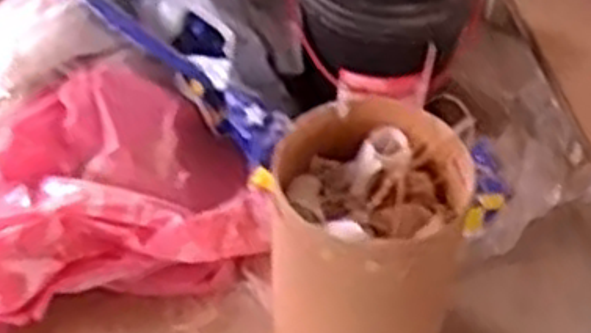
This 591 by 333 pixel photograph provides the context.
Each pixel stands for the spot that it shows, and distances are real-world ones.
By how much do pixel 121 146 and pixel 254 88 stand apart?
0.950 ft

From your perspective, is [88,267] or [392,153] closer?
[392,153]

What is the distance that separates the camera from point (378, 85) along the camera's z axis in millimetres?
1896

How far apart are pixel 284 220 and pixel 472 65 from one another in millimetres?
997

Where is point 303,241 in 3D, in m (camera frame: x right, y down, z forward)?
(0.012, 0.107, 1.460)

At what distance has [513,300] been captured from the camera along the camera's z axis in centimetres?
182.0

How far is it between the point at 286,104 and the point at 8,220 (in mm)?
597

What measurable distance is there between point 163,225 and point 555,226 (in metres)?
0.762

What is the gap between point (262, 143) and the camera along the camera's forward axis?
6.133 ft

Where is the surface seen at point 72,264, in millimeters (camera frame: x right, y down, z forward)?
(-366, 163, 1706)

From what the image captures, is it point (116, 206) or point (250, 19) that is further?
point (250, 19)

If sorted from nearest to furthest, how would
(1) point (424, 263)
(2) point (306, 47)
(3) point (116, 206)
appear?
1. (1) point (424, 263)
2. (3) point (116, 206)
3. (2) point (306, 47)

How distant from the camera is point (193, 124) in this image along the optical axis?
1.949 meters

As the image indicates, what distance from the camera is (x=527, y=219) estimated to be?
1.964m

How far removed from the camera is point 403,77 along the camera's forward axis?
1.871m

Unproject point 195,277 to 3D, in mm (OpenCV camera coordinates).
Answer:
(-180, 199, 1841)

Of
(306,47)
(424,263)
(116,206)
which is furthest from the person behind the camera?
(306,47)

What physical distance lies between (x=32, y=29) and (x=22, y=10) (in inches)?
1.81

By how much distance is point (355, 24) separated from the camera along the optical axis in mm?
1870

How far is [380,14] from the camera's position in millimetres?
1844

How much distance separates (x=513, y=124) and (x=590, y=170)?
0.612 feet

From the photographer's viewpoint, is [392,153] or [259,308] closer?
[392,153]

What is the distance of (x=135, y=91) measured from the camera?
1930mm
